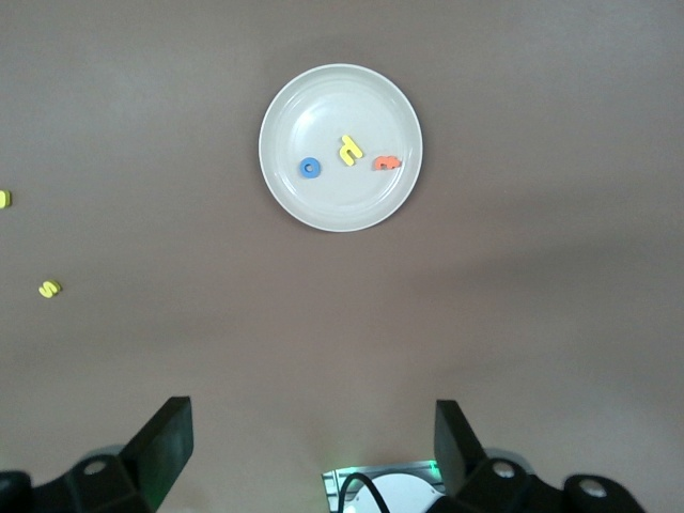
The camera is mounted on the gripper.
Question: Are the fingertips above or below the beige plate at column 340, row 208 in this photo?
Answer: Below.

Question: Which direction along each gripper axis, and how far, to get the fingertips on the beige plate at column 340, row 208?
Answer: 9 mm right, 80 mm up and 386 mm forward.

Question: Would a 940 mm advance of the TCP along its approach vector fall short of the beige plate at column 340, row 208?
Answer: No.

